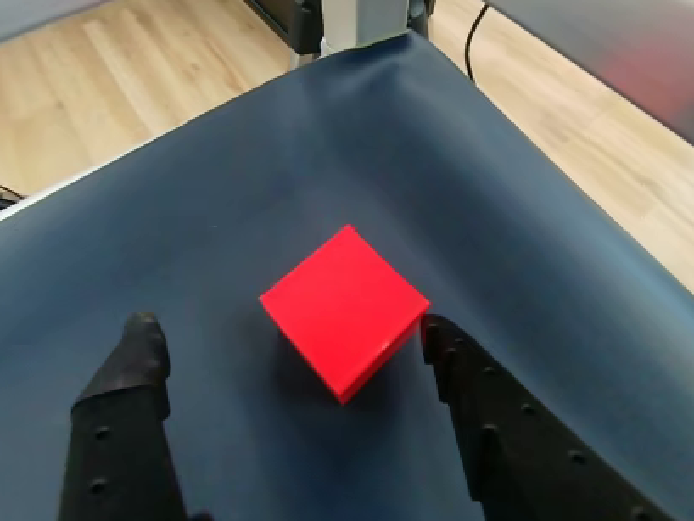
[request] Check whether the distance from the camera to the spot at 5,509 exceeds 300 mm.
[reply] No
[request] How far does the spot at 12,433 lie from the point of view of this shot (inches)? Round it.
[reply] 6 in
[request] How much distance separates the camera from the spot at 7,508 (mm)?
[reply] 147 mm
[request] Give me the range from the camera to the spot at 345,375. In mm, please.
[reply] 148 mm
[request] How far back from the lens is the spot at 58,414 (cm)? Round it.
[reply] 16 cm
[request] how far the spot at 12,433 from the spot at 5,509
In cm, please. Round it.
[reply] 2 cm
